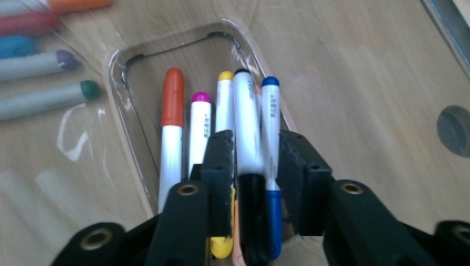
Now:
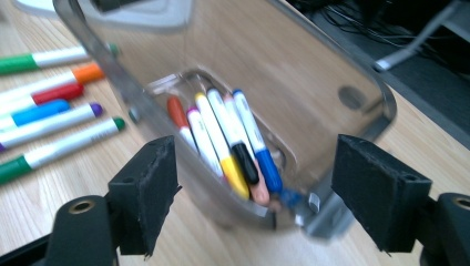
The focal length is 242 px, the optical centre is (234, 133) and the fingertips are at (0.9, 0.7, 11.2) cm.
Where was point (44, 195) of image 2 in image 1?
out of view
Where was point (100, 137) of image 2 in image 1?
[59, 105]
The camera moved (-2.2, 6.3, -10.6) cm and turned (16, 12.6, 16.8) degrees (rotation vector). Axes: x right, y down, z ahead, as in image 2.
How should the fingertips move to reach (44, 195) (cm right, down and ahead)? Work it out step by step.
In image 1: out of view, so can't triangulate
Estimated depth ~ 21.7 cm
Right of the camera ~ -17.2 cm
Down from the camera ~ 5.7 cm
Offset = (right, down, depth) - fingertips = (-17.2, 5.7, 21.7) - (0.9, 0.7, 11.2) = (-18.1, 5.0, 10.5) cm
Would closing now pinch that exact spot? no
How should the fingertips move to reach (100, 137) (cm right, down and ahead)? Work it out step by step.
In image 1: (59, 105)
Lens distortion: small
With the camera's turn undone = (59, 105) rotated by (-16, -12.6, -16.8) degrees = (-39, 250)
Shift in x = -39 - 100 = -139 px
Pixels from centre = -39 - 234 = -273 px
Depth = (focal length * move right - pixels from centre * move ahead) / shift = (242 * (-2.2) - (-273) * (-10.6)) / (-139) = (-532.4 - 2893.8) / (-139) = -3426.2 / (-139) = 24.6 cm
Right of the camera ~ -13.8 cm
Down from the camera ~ 0.5 cm
Offset = (right, down, depth) - fingertips = (-13.8, 0.5, 24.6) - (0.9, 0.7, 11.2) = (-14.7, -0.2, 13.4) cm
Would closing now pinch that exact spot? no
